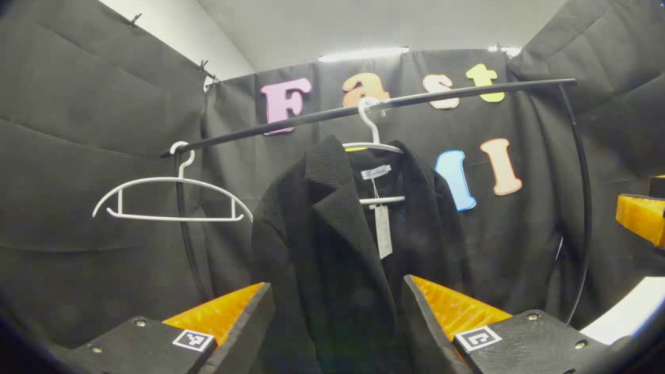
[request] how far away is the black jacket at (336, 264) from point (496, 143)
Tell me briefly.
[reply] I'd say 40.0 inches.
[request] Depth of the black jacket at (336, 264) from the viewer? Tell me briefly.
[reply] It's 12.3 inches away.
[request] Which is more close to camera, point (379, 42) or point (160, 257)? Tell me briefly.
[reply] It's point (160, 257).
[request] As seen in the photo, which lies farther from the camera: point (496, 143) or point (483, 20)? Tell me briefly.
[reply] Point (483, 20), I'd say.
